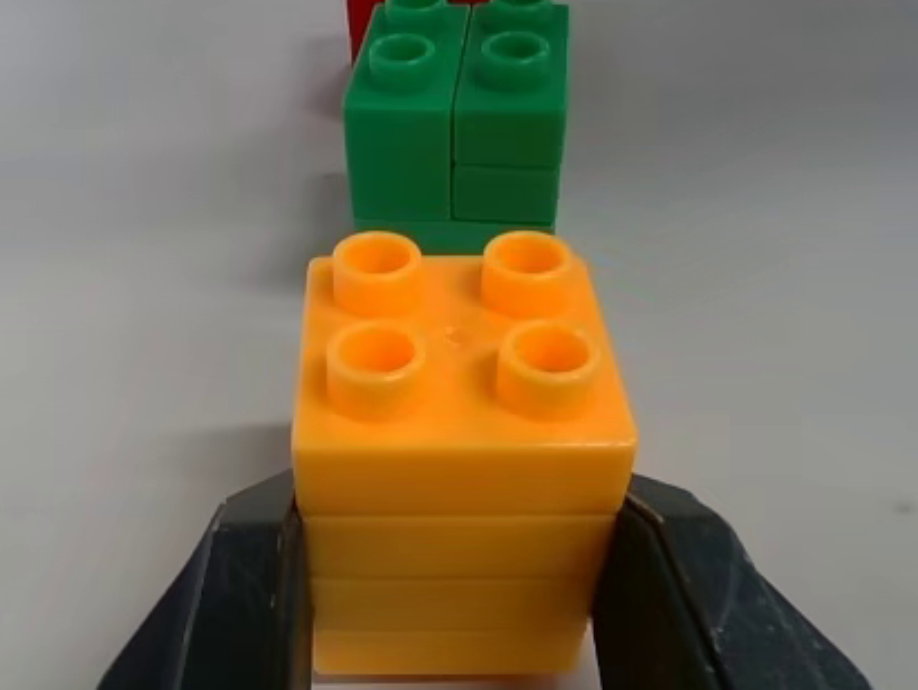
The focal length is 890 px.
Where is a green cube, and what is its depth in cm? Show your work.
Position in the image: (399, 101)
Edges: (346, 96), (451, 106)
Size in the image = sqrt((451 - 346)^2 + (106 - 96)^2) = 105 px
Actual size: about 1.6 cm
Distance = focal length * actual size / size in the image = 890 * 1.6 / 105 = 13.6 cm
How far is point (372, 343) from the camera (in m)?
0.086
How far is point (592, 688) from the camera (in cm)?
9.1
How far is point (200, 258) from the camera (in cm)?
14.5
